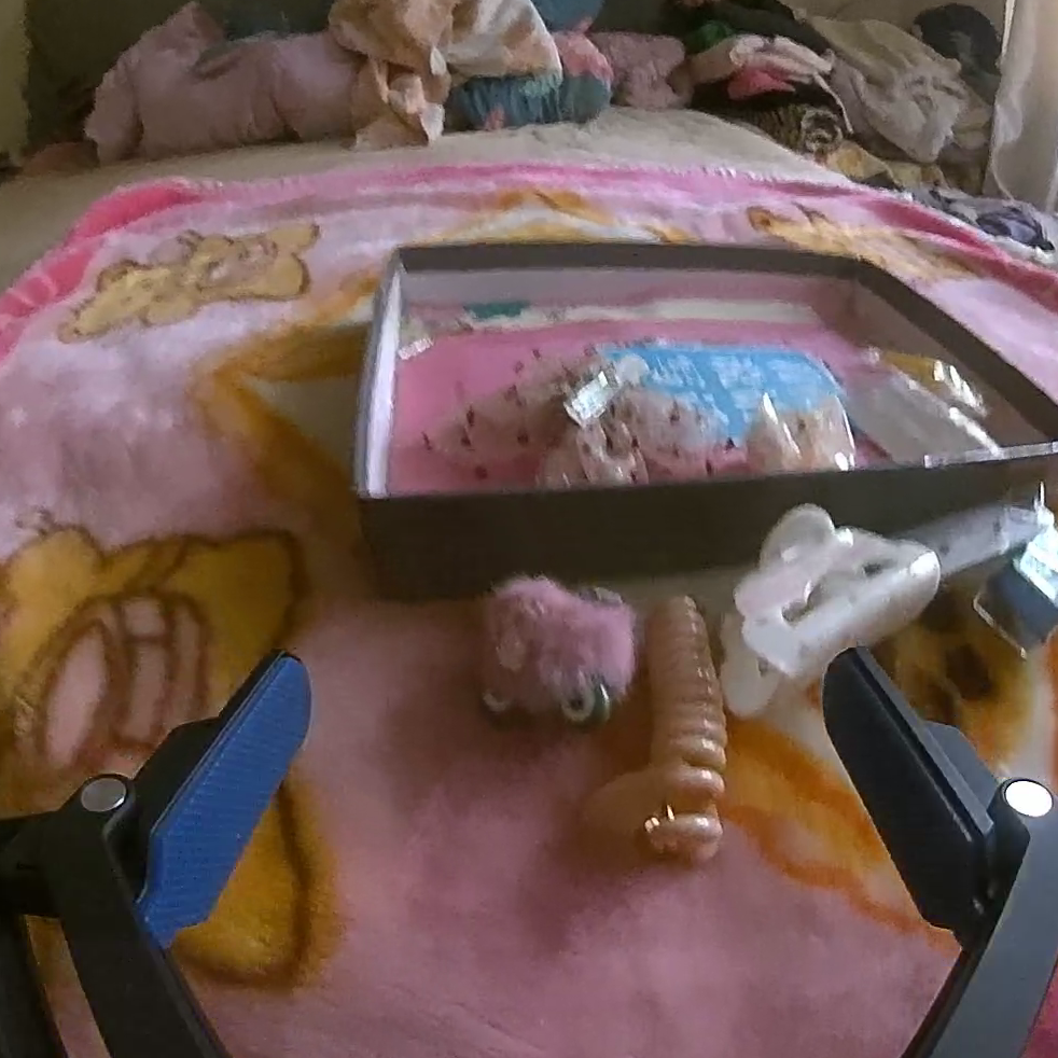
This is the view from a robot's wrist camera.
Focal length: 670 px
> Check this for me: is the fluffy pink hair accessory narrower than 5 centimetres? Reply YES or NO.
YES.
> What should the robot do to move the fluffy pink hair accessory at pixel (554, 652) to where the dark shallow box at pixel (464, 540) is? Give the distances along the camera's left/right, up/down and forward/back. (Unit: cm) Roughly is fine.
Left: 3 centimetres, up: 2 centimetres and forward: 3 centimetres.
